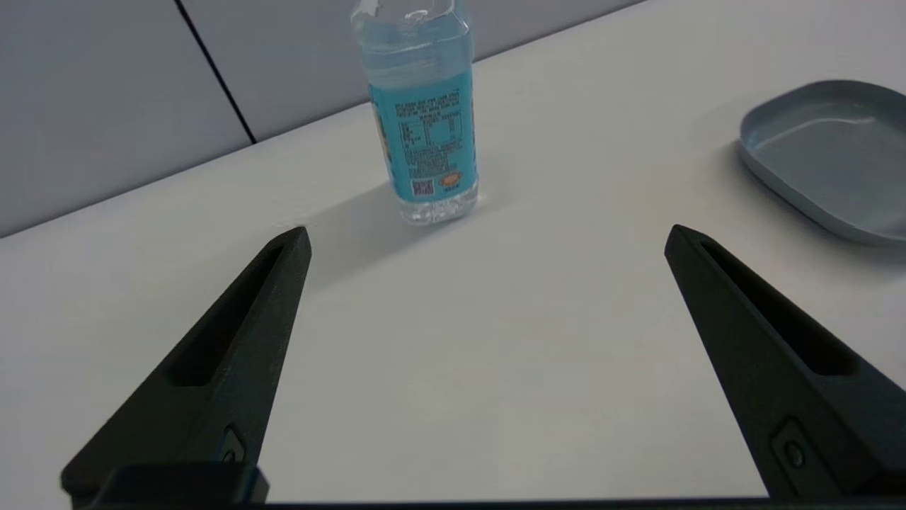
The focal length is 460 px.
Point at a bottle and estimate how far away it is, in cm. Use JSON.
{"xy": [410, 32], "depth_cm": 21.4}
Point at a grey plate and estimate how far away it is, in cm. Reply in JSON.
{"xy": [822, 137], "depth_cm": 33.1}
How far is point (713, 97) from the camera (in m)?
0.373
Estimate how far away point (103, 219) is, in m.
0.340
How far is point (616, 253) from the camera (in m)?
0.290
